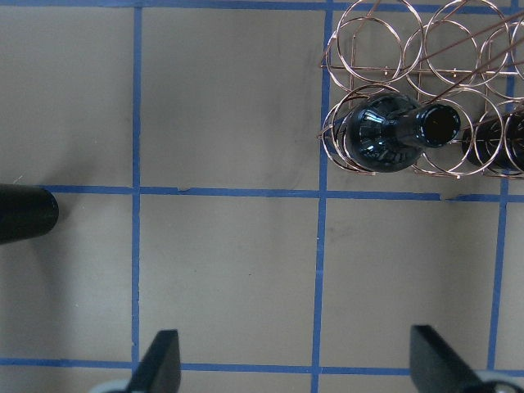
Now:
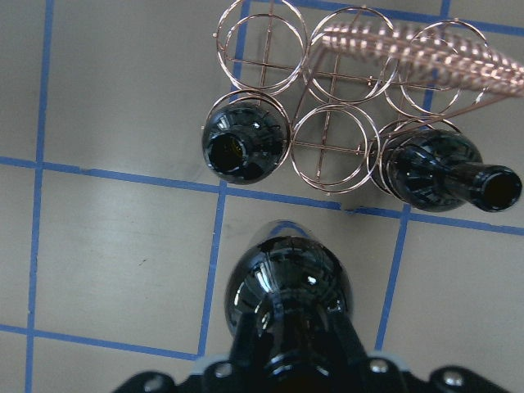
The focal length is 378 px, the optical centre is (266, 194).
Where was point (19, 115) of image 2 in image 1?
[113, 144]
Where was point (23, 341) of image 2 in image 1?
[128, 376]
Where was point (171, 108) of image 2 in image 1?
[265, 120]
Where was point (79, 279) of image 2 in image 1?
[183, 302]
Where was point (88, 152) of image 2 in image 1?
[186, 172]
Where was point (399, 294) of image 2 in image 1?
[508, 277]
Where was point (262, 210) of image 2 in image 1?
[364, 210]
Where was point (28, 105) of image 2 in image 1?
[122, 132]
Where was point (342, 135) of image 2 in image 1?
hidden
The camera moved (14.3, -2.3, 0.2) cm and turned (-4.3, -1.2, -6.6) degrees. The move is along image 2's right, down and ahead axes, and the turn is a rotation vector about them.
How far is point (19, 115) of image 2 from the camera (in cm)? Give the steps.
In image 1: (113, 144)
Lens distortion: small
Without the rotation = (113, 144) rotated by (4.3, 1.2, 6.6) degrees = (128, 98)
Disparity in x = 128 − 19 = 109 px
Pixels from centre = 128 − 266 = -138 px
Depth = (focal length × move right − pixels from centre × move ahead) ÷ disparity = (378 × 14.3 − (-138) × 0.2) ÷ 109 = (5405.4 − (-27.6)) ÷ 109 = 5433 ÷ 109 = 49.8 cm
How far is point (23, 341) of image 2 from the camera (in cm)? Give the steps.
In image 1: (128, 376)
Lens distortion: small
Without the rotation = (128, 376) rotated by (4.3, 1.2, 6.6) degrees = (123, 325)
Disparity in x = 123 − 23 = 100 px
Pixels from centre = 123 − 266 = -143 px
Depth = (focal length × move right − pixels from centre × move ahead) ÷ disparity = (378 × 14.3 − (-143) × 0.2) ÷ 100 = (5405.4 − (-28.6)) ÷ 100 = 5434 ÷ 100 = 54.3 cm
